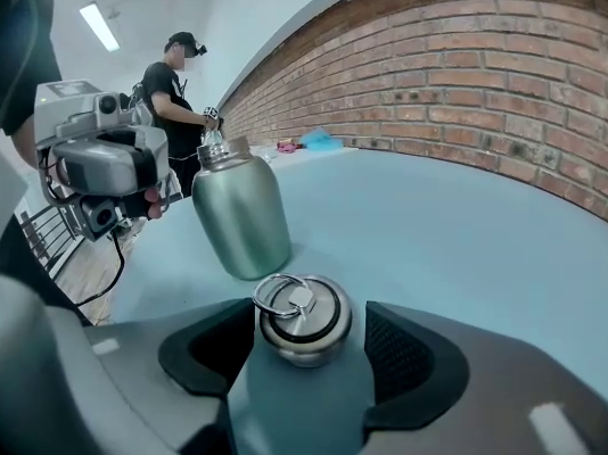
How wide is the bottle at column 237, row 200, so I know how far to open the claw? 71mm
What's the depth of the bottle at column 237, row 200 in this frame? 124mm
